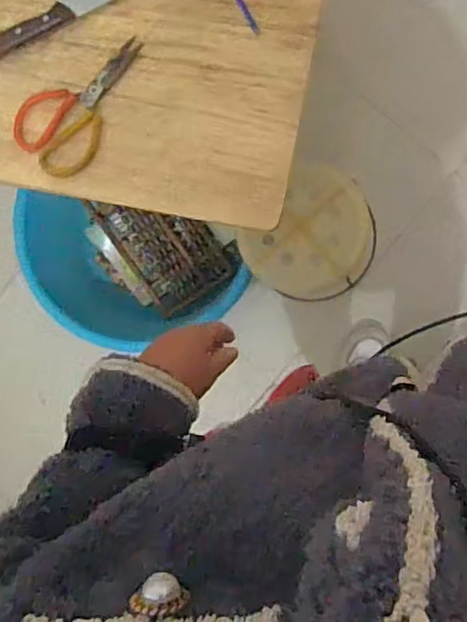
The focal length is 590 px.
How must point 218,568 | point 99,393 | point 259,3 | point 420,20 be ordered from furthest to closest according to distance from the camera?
point 420,20 > point 259,3 > point 99,393 > point 218,568

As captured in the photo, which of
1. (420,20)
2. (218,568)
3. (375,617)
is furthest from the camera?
(420,20)

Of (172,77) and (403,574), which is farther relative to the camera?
(172,77)

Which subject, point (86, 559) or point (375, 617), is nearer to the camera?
point (375, 617)

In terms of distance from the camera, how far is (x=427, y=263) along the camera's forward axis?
1.177m

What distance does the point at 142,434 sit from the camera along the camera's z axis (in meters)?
0.461

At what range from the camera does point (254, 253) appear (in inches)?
39.53

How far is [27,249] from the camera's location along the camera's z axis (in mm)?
1192

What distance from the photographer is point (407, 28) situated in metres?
1.185

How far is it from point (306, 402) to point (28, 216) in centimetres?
95.1

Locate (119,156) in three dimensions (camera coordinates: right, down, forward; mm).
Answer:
(-141, -198, 752)

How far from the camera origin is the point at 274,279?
3.310 feet

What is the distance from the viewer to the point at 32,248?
3.931ft

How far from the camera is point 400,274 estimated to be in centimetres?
118.6

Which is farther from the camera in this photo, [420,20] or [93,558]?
[420,20]

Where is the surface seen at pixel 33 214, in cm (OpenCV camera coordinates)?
(-38.1, -19.1, 117.8)

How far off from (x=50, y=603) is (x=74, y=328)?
3.540 feet

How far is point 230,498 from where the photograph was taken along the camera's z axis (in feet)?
0.875

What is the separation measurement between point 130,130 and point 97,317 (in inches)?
24.13

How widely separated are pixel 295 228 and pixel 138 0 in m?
0.405

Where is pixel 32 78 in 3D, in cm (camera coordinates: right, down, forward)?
(-26.0, -30.5, 77.9)

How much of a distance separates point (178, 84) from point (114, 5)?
132mm

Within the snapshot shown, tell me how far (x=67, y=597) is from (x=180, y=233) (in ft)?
3.340
